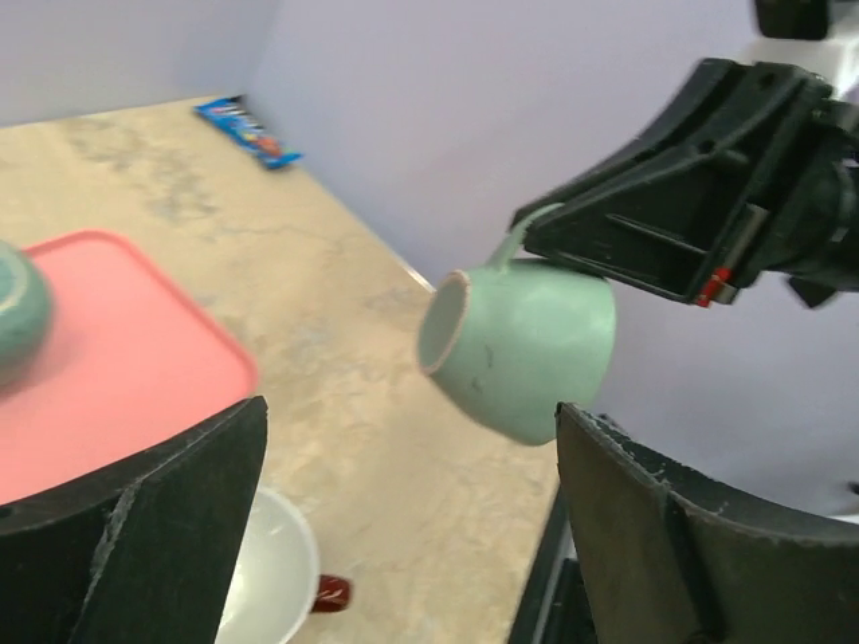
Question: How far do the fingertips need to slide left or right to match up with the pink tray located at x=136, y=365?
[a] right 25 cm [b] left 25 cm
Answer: [b]

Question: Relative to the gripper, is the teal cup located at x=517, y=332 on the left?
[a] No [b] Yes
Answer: [a]

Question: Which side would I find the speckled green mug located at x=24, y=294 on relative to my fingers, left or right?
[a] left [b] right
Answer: [a]

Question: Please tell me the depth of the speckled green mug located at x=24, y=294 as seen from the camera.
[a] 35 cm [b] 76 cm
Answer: [a]

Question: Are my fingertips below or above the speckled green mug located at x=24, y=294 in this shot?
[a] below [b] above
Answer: [a]

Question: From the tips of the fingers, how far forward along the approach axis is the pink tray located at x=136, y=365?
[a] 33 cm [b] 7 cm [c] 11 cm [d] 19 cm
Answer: [d]

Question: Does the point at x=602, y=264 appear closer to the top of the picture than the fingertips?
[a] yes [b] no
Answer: [a]

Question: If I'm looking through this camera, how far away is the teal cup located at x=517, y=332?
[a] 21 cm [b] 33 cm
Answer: [a]

